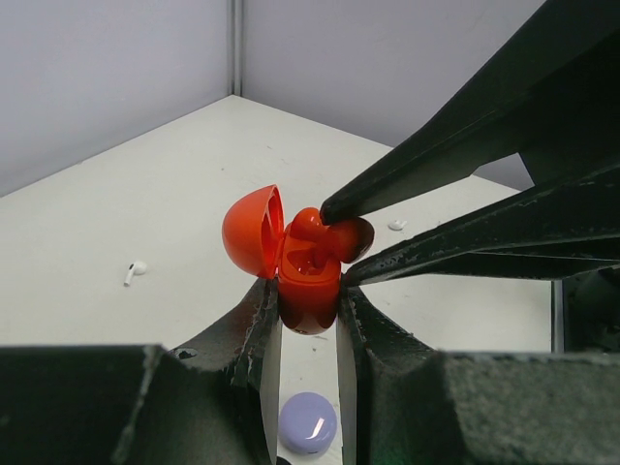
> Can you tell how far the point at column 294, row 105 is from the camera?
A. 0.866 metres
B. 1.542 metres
A.
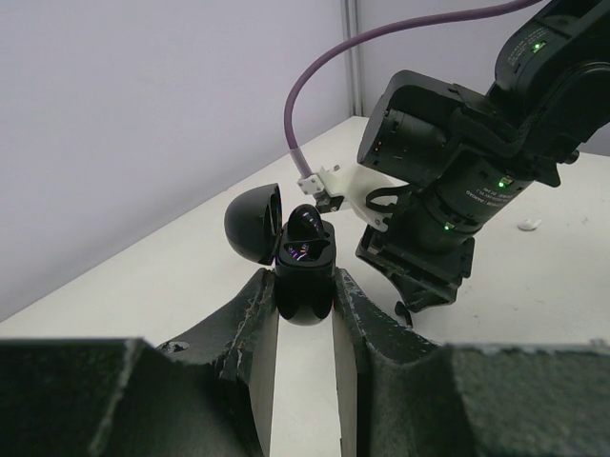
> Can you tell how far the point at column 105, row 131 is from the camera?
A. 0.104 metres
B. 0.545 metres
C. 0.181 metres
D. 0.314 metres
B.
